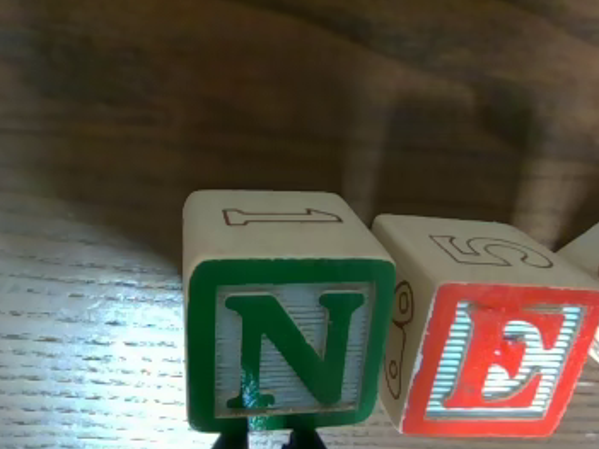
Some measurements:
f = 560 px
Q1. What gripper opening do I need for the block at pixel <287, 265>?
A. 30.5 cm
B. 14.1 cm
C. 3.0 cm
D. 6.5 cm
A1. C

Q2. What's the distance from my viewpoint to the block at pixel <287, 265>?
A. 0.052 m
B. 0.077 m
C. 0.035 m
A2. B

